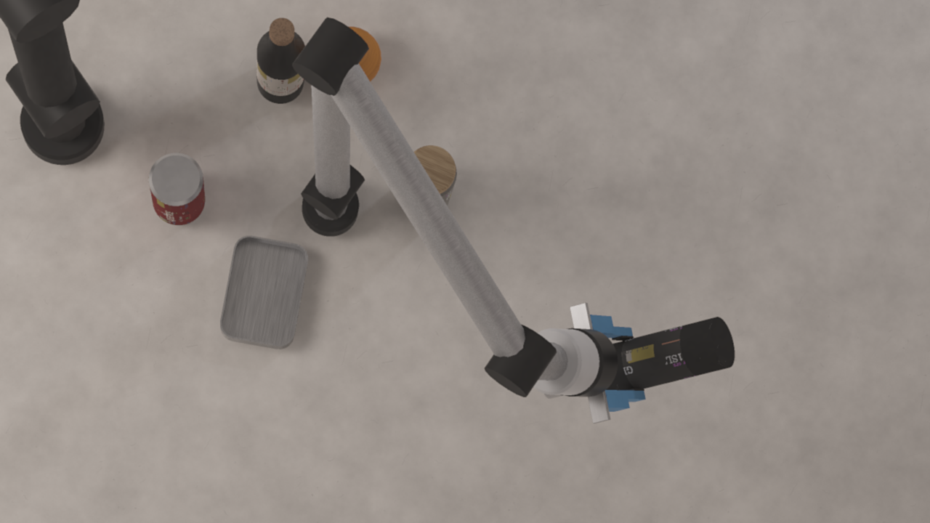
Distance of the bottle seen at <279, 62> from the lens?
about 3.13m

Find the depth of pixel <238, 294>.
about 3.23m

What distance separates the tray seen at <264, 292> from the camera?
about 3.24m

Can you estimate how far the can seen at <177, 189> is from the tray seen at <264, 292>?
about 0.19m

